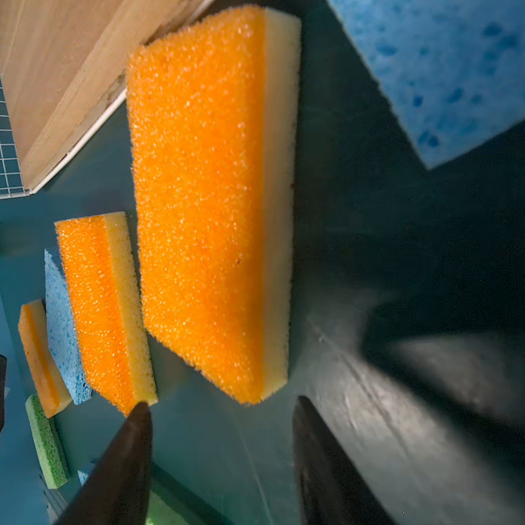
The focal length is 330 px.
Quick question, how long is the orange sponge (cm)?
about 11.3 cm
